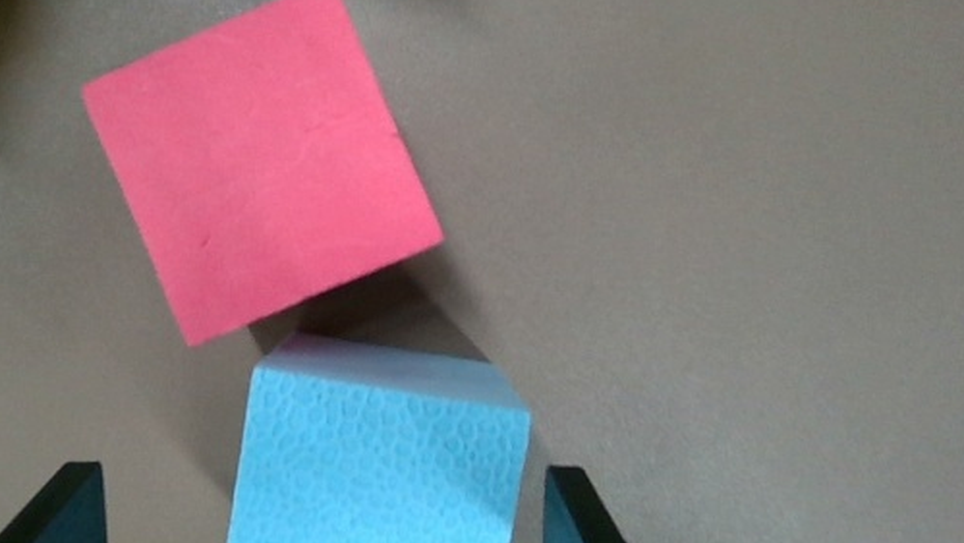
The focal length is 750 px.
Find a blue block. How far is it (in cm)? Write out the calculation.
Position in the image: (379, 453)
Opposite edges: (237, 488), (510, 530)
Apparent size = sqrt((510 - 237)^2 + (530 - 488)^2) = 276 px
Physical size ≈ 5.7 cm
Depth = focal length * physical size / apparent size = 750 * 5.7 / 276 = 15.5 cm
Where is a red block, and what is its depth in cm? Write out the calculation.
Position in the image: (259, 159)
Opposite edges: (205, 32), (316, 292)
Apparent size = sqrt((316 - 205)^2 + (292 - 32)^2) = 283 px
Physical size ≈ 6.0 cm
Depth = focal length * physical size / apparent size = 750 * 6.0 / 283 = 15.9 cm
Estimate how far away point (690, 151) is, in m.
0.213
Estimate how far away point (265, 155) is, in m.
0.157
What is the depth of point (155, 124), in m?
0.159
